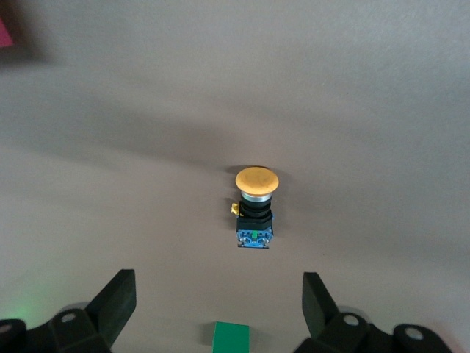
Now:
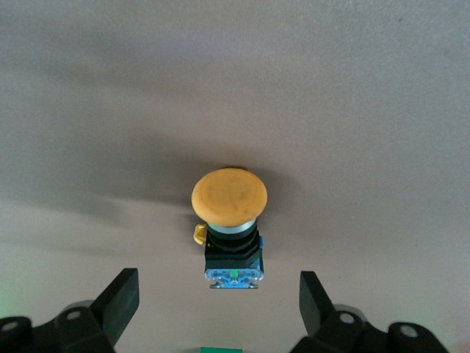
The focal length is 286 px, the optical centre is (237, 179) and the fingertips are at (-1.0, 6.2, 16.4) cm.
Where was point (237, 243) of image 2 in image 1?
[259, 210]
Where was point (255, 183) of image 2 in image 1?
[272, 175]
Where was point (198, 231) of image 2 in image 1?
[234, 206]
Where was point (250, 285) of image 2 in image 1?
[263, 246]
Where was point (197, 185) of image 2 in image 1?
[239, 174]
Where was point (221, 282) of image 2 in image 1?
[245, 242]
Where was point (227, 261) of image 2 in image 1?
[251, 224]
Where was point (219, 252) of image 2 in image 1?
[247, 217]
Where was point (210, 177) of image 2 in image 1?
[246, 170]
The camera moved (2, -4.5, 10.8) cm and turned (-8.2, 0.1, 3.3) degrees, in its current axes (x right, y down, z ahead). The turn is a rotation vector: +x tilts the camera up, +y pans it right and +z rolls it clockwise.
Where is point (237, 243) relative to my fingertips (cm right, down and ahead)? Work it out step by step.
Match in image 1: (259, 210)
Lens distortion: small
Corrected for the turn = (259, 210) rotated by (8.2, -0.1, -3.3) degrees = (259, 168)
Parallax in y = 168 − 243 = -75 px
Pixels from centre = 168 − 179 = -11 px
Depth = (focal length × move down − pixels from centre × move ahead) ÷ parallax = (286 × (-4.5) − (-11) × 10.8) ÷ (-75) = (-1287 − (-118.8)) ÷ (-75) = -1168.2 ÷ (-75) = 15.6 cm
Right of the camera = (x − centre x) × depth ÷ focal length = (237 − 237) × 15.6 ÷ 286 = 0.0 cm
Down from the camera = (y − centre y) × depth ÷ focal length = (243 − 179) × 15.6 ÷ 286 = 3.5 cm
Offset = (right, down, depth) − fingertips = (0.0, 3.5, 15.6) − (-1.0, 6.2, 16.4) = (1.0, -2.7, -0.8) cm
Between the fingers? no
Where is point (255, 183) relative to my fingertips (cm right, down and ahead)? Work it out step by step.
Match in image 1: (272, 175)
Lens distortion: small
Corrected for the turn = (272, 175) rotated by (8.2, -0.1, -3.3) degrees = (270, 132)
Parallax in y = 132 − 183 = -51 px
Pixels from centre = 132 − 179 = -47 px
Depth = (focal length × move down − pixels from centre × move ahead) ÷ parallax = (286 × (-4.5) − (-47) × 10.8) ÷ (-51) = (-1287 − (-507.6)) ÷ (-51) = -779.4 ÷ (-51) = 15.3 cm
Right of the camera = (x − centre x) × depth ÷ focal length = (255 − 237) × 15.3 ÷ 286 = 1.0 cm
Down from the camera = (y − centre y) × depth ÷ focal length = (183 − 179) × 15.3 ÷ 286 = 0.2 cm
Offset = (right, down, depth) − fingertips = (1.0, 0.2, 15.3) − (-1.0, 6.2, 16.4) = (2.0, -6.0, -1.1) cm
Between the fingers? no
